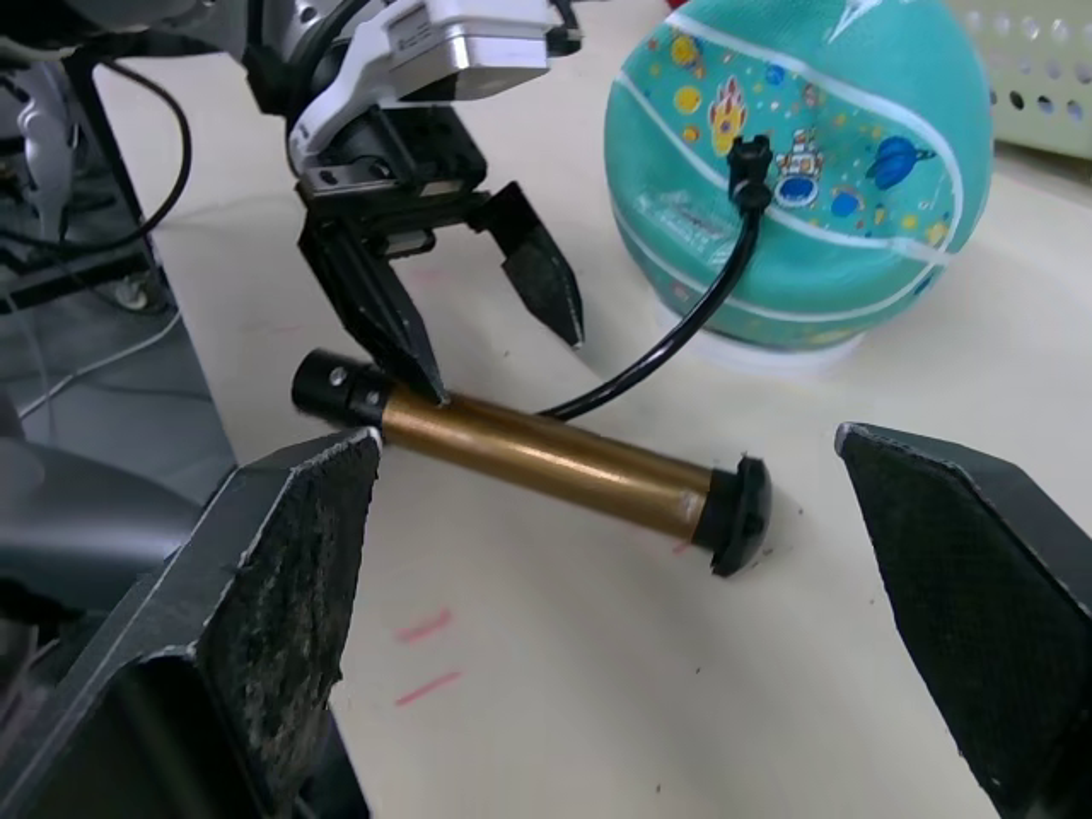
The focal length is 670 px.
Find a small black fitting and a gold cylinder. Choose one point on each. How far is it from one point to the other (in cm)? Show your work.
Small black fitting: pixel (748, 157), depth ≈ 27.8 cm
Gold cylinder: pixel (548, 456), depth ≈ 25.0 cm
Offset in the image plane ≈ 14.8 cm
Depth offset = 27.8 - 25.0 = 2.8 cm
Straight-line distance = √(offset in the image plane² + depth offset²) = √(14.8² + 2.8²) = 15.1 cm
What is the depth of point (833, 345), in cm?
31.1
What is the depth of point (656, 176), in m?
0.311
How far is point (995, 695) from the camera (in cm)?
6.8
